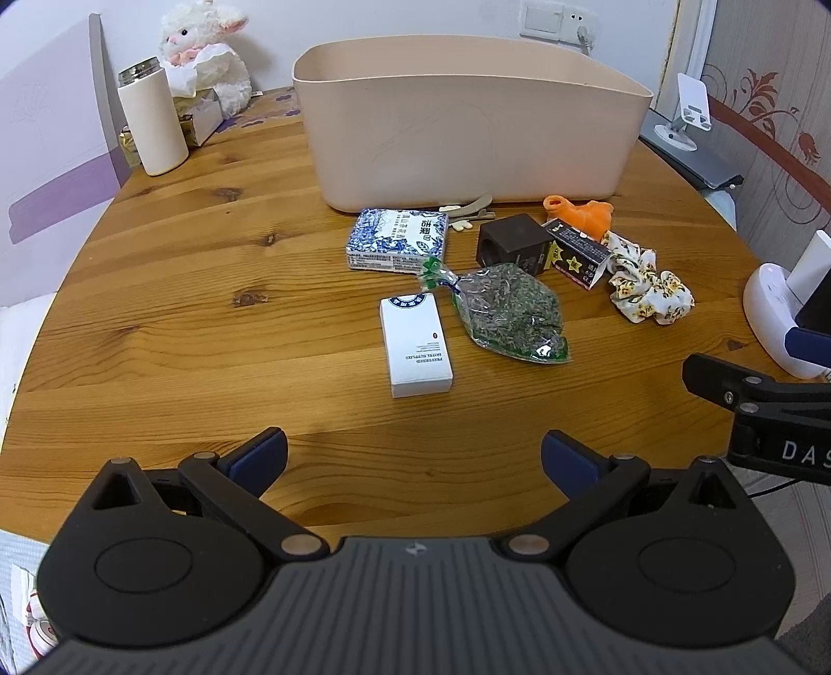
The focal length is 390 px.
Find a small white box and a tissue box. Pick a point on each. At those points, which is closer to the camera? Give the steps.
Small white box: pixel (414, 338), depth ≈ 21.3 cm
Tissue box: pixel (388, 240), depth ≈ 25.3 cm
Compare the depths: 21.3 < 25.3
Answer: small white box
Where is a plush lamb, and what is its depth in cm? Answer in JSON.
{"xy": [197, 59], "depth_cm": 39.6}
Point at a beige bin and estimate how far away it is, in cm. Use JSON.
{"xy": [411, 120], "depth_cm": 23.4}
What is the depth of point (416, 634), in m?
0.040
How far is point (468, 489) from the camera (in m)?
0.176
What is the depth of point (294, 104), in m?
0.504
